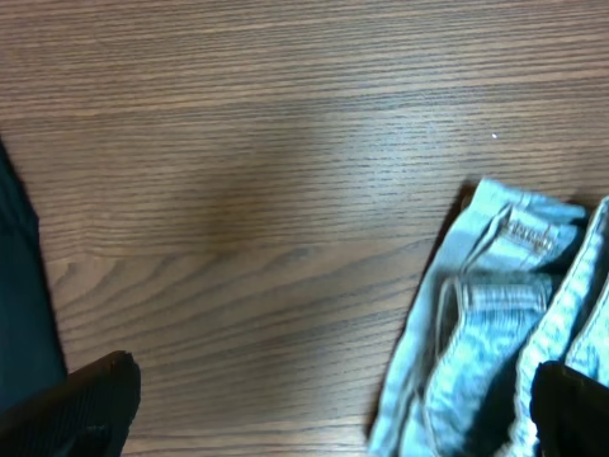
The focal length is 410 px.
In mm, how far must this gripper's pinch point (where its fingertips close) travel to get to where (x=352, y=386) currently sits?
197

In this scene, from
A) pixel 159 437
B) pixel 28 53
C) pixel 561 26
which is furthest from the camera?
pixel 159 437

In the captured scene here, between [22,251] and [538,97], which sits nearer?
[538,97]

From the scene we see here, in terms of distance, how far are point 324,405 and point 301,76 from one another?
0.215 meters

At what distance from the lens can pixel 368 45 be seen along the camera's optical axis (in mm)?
247

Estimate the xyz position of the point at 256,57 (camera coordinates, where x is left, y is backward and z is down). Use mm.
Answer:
(28, -252, -103)

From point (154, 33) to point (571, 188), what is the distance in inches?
10.89

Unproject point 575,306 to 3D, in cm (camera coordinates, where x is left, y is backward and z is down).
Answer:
(-15.6, -22.4, 4.5)

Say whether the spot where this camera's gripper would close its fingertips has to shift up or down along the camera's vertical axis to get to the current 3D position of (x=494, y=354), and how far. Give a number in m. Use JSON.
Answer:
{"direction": "down", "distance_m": 0.042}

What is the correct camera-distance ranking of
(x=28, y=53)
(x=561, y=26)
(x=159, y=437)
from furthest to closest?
(x=159, y=437)
(x=28, y=53)
(x=561, y=26)

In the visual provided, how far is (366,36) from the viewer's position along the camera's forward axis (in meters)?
0.246

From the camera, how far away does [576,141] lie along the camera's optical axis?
246 millimetres

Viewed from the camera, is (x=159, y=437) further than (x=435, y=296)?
Yes

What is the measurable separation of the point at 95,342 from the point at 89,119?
0.468 feet

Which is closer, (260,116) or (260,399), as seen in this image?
(260,116)

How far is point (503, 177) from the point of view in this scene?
25.2 cm

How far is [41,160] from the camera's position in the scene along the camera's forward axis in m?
0.268

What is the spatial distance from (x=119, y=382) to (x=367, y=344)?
0.666ft

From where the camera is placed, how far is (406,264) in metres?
0.263

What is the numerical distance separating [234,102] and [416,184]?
0.407 ft

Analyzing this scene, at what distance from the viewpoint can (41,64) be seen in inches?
10.27

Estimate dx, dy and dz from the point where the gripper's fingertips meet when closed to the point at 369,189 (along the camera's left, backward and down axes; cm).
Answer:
(-3.4, -16.4, -5.8)

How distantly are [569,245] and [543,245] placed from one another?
15mm

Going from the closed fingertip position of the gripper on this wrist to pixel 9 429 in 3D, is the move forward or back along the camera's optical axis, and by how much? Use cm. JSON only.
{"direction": "back", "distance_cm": 3.1}

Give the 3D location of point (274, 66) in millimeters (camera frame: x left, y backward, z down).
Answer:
(18, -252, -98)

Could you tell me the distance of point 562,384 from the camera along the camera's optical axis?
0.080 m

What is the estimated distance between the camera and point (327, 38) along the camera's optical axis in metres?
0.248
